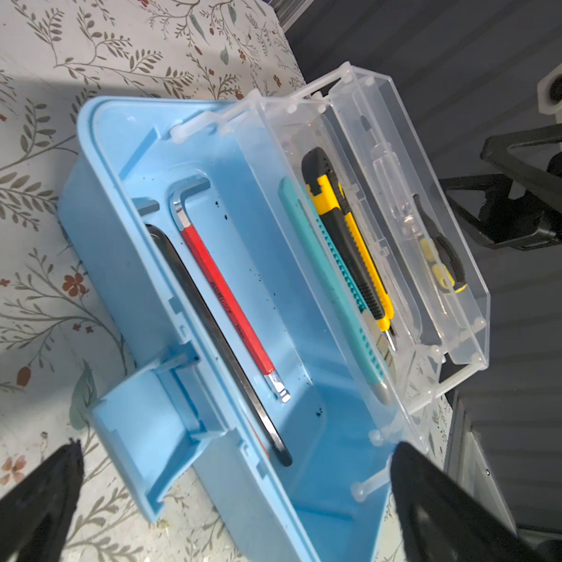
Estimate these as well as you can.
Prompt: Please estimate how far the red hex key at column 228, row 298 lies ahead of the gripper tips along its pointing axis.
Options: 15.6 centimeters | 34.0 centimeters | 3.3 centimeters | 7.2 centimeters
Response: 15.6 centimeters

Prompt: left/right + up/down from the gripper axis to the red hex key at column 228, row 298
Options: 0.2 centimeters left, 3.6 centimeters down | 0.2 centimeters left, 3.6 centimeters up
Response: 0.2 centimeters left, 3.6 centimeters down

